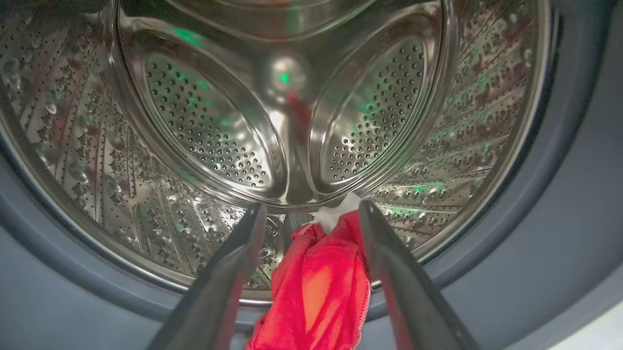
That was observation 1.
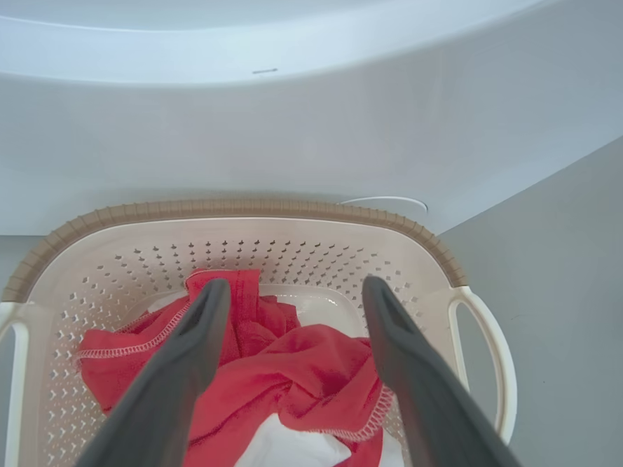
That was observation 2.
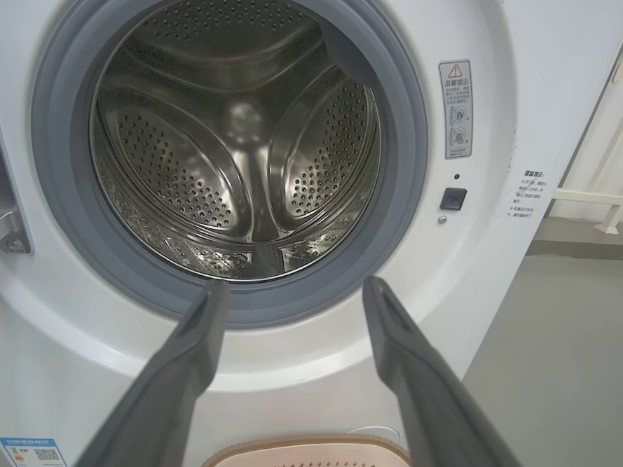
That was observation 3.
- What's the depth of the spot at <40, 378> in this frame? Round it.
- 33 centimetres
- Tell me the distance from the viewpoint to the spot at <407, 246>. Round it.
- 35 centimetres
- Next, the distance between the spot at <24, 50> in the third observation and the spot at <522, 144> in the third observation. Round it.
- 39 centimetres
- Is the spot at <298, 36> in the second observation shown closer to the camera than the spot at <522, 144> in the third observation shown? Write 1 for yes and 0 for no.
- 1
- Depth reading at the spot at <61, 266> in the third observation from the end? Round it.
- 15 centimetres
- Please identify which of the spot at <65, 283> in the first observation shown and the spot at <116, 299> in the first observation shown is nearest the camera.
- The spot at <65, 283> in the first observation shown
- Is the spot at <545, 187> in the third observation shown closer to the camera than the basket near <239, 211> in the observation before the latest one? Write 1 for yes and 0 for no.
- 0
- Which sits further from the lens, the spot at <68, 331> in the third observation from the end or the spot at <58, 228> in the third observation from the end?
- The spot at <58, 228> in the third observation from the end
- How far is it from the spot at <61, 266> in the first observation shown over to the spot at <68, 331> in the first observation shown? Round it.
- 4 centimetres
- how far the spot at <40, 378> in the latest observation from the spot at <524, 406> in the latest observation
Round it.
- 81 centimetres
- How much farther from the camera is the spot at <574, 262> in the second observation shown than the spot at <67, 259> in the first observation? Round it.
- 34 centimetres
